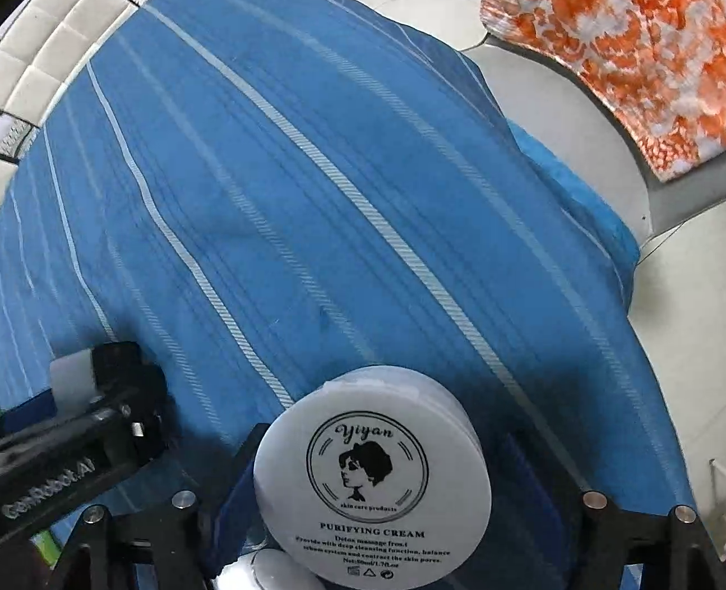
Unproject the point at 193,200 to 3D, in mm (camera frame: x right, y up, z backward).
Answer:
(-75, 43, -136)

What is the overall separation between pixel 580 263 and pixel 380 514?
0.340ft

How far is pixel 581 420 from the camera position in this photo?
99 mm

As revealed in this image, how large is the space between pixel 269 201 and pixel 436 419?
99 millimetres

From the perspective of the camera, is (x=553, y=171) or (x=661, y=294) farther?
(x=661, y=294)

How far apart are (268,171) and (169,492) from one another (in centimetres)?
15.9

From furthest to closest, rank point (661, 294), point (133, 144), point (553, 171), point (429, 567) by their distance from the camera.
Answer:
point (661, 294) > point (553, 171) > point (133, 144) > point (429, 567)

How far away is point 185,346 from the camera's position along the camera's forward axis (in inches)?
5.23

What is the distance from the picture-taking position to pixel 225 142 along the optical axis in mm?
134

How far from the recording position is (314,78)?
128mm

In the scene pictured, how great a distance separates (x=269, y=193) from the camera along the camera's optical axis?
0.128m

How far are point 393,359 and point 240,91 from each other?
0.455 feet

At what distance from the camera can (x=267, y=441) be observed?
85 millimetres

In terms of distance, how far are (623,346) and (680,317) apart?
98.3cm

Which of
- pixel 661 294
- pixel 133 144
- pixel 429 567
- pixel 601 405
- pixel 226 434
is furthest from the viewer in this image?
pixel 661 294

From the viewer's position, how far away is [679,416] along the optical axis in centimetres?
64.2

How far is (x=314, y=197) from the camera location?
0.406 feet

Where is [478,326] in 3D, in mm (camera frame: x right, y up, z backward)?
(38, -10, -109)

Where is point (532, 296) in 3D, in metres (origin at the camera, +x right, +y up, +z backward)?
(0.057, 0.001, -0.106)

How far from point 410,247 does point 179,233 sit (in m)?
0.100

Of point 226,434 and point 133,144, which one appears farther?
point 133,144

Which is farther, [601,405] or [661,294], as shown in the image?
[661,294]

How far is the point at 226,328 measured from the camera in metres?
0.129
